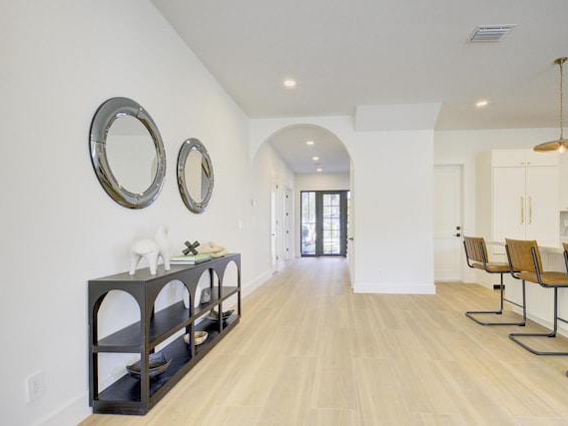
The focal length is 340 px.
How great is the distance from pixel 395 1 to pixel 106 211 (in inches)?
99.1

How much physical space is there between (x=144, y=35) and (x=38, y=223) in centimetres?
162

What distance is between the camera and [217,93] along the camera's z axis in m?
3.93

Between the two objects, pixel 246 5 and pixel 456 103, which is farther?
pixel 456 103

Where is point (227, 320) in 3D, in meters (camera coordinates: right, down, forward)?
(-0.59, 1.10, 3.43)

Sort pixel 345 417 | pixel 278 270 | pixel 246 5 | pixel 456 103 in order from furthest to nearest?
pixel 278 270 → pixel 456 103 → pixel 246 5 → pixel 345 417

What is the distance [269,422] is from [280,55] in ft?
10.2

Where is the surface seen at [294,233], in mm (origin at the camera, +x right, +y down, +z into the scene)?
(345, 680, 10921)

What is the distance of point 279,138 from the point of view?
6582mm

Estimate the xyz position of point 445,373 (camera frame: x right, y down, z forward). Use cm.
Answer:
(117, 117, 248)

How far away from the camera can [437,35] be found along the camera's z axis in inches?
118

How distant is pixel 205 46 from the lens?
10.4 ft

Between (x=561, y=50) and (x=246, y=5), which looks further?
(x=561, y=50)

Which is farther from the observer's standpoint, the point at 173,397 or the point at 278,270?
the point at 278,270

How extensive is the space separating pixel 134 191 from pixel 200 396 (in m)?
1.40

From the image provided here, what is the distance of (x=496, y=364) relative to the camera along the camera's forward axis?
8.67 ft

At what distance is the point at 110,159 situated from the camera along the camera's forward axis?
198cm

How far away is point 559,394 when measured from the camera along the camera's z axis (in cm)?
219

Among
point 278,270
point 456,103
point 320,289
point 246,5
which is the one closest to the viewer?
point 246,5

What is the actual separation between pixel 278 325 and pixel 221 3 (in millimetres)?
3020

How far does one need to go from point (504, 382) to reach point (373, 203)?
3.34 meters

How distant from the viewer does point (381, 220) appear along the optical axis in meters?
5.39

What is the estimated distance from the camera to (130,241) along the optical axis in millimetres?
2196
